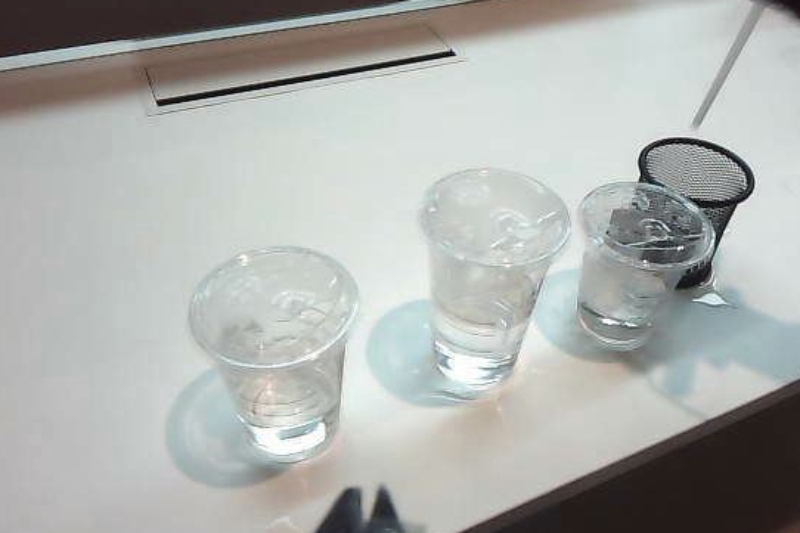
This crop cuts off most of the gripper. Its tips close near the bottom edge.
Query: Where does the cup at pixel (273, 312) sit laterally compared with the fingertips?
a: 3.3 inches right
b: 3.3 inches left
Result: b
Query: Along the gripper's pointing direction, would the cup at pixel (273, 312) lie beyond a 20 inches advance?
a: No
b: Yes
Result: a
